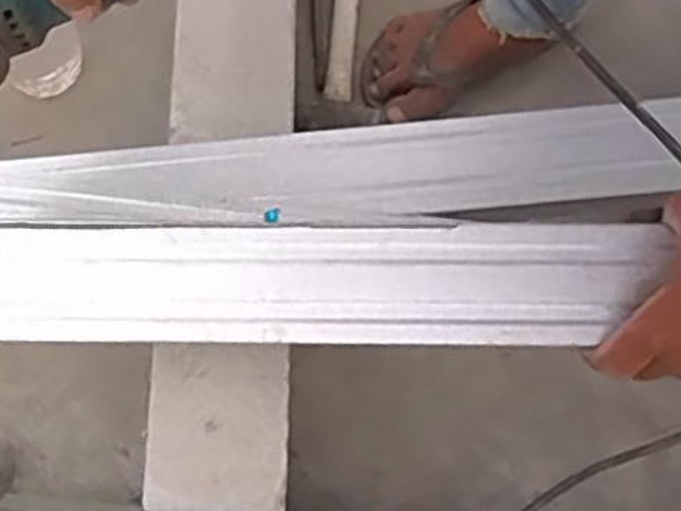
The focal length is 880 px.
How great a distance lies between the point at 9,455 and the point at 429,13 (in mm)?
601

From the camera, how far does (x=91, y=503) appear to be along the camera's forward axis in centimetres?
77.6

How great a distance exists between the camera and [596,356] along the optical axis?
1.845 ft

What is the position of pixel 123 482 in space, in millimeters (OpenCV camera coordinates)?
(-197, 207, 784)

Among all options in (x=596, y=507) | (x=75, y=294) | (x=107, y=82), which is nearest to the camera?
(x=75, y=294)

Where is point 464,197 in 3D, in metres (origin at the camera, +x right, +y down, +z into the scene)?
(0.087, -0.041, 0.649)

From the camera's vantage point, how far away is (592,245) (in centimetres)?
57.2

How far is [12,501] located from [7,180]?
280 millimetres

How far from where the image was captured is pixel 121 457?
0.791 meters

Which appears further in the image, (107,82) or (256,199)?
(107,82)

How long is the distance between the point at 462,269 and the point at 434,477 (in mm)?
327

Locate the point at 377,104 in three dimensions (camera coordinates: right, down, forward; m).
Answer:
(0.036, -0.153, 0.902)

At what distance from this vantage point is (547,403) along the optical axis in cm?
84.7

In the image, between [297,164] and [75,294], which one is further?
[297,164]

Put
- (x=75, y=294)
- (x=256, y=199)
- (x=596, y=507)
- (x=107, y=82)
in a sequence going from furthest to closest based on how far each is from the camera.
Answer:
(x=107, y=82) > (x=596, y=507) > (x=256, y=199) > (x=75, y=294)

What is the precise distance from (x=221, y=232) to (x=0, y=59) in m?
0.166

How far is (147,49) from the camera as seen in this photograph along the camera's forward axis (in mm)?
944

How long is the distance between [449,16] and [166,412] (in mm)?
514

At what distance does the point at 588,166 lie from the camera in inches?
26.28

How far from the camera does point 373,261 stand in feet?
1.824

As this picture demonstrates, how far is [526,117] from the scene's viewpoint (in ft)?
2.244

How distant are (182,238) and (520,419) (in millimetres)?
431

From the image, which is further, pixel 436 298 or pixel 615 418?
pixel 615 418
